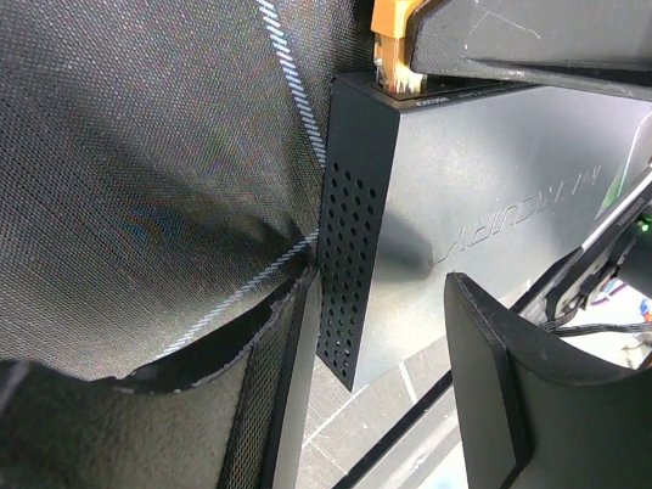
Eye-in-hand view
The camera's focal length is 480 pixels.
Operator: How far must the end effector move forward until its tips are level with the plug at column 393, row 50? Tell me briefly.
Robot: I'd say 1.6 cm.
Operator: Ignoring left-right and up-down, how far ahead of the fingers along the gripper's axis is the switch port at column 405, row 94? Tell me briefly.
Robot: 1.3 cm or so.
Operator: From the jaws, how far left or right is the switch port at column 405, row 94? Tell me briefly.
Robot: Should be 0.7 cm to the right.
